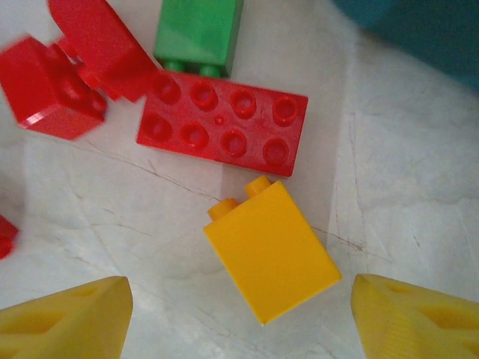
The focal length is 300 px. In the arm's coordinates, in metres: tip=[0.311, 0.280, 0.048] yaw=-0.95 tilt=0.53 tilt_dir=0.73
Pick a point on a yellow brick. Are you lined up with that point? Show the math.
Yellow brick: at (271, 250)
Where the gripper would land: (241, 286)
Gap right in the picture ≈ 0.010 m
Gap up in the picture ≈ 0.011 m
Picture right, in the arm's axes = (cos(yaw), sin(yaw)) = (cos(-0.95), sin(-0.95)) = (0.582, -0.813)
Picture up, in the arm's axes = (-sin(yaw), cos(yaw)) = (0.813, 0.582)
Move = gap right * picture right + gap up * picture up = 0.010 * (0.582, -0.813) + 0.011 * (0.813, 0.582) = (0.015, -0.002) m
New position = tip + move = (0.311, 0.280) + (0.015, -0.002) = (0.326, 0.278) m
Distance to move = sqrt(0.015^2 + (-0.002)^2) = 0.015 m
Lined up (within 0.02 m)? 0.015 < 0.02, so yes
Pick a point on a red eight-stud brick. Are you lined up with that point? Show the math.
Red eight-stud brick: at (223, 123)
Where the gripper would land: (241, 286)
Gap right in the picture ≈ -0.007 m
Gap up in the picture ≈ 0.058 m
Picture right, in the arm's axes = (cos(yaw), sin(yaw)) = (cos(-0.95), sin(-0.95)) = (0.582, -0.813)
Picture up, in the arm's axes = (-sin(yaw), cos(yaw)) = (0.813, 0.582)
Move = gap right * picture right + gap up * picture up = -0.007 * (0.582, -0.813) + 0.058 * (0.813, 0.582) = (0.043, 0.039) m
New position = tip + move = (0.311, 0.280) + (0.043, 0.039) = (0.354, 0.319) m
Distance to move = sqrt(0.043^2 + 0.039^2) = 0.058 m
Lined up (within 0.02 m)? 0.058 >= 0.02, so no
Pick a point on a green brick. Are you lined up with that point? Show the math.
Green brick: at (198, 34)
Where the gripper would land: (241, 286)
Gap right in the picture ≈ -0.017 m
Gap up in the picture ≈ 0.097 m
Picture right, in the arm's axes = (cos(yaw), sin(yaw)) = (cos(-0.95), sin(-0.95)) = (0.582, -0.813)
Picture up, in the arm's axes = (-sin(yaw), cos(yaw)) = (0.813, 0.582)
Move = gap right * picture right + gap up * picture up = -0.017 * (0.582, -0.813) + 0.097 * (0.813, 0.582) = (0.069, 0.070) m
New position = tip + move = (0.311, 0.280) + (0.069, 0.070) = (0.380, 0.350) m
Distance to move = sqrt(0.069^2 + 0.070^2) = 0.098 m
Lined up (within 0.02 m)? 0.098 >= 0.02, so no
